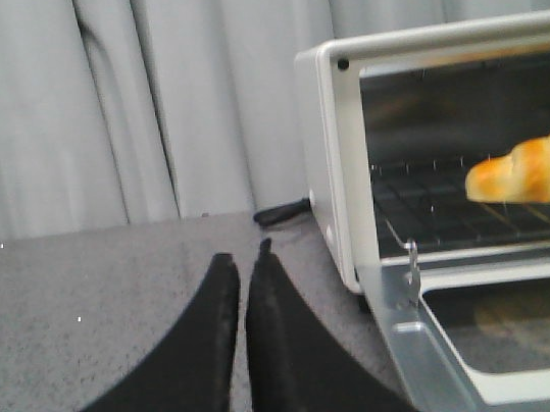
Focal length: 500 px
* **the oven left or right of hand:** right
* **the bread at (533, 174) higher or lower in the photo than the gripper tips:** higher
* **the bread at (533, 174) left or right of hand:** right
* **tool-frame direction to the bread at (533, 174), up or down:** down
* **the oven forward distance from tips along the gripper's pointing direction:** 17.8 cm
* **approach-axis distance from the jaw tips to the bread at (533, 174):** 19.6 cm
